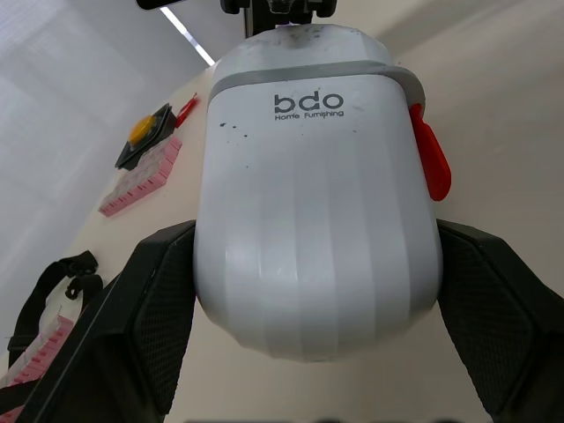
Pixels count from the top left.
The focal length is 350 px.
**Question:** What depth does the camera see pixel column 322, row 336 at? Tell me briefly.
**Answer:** Looking through the camera, pixel column 322, row 336 is about 2.8 inches away.

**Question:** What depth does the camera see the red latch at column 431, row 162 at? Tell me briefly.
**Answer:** Looking through the camera, the red latch at column 431, row 162 is about 4.7 inches away.

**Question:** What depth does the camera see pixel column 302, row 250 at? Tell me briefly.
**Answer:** Looking through the camera, pixel column 302, row 250 is about 2.9 inches away.

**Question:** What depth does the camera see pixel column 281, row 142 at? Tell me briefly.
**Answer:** Looking through the camera, pixel column 281, row 142 is about 3.6 inches away.

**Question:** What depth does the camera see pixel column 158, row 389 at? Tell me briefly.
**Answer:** Looking through the camera, pixel column 158, row 389 is about 2.6 inches away.

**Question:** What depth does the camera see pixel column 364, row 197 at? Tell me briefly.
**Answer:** Looking through the camera, pixel column 364, row 197 is about 3.1 inches away.

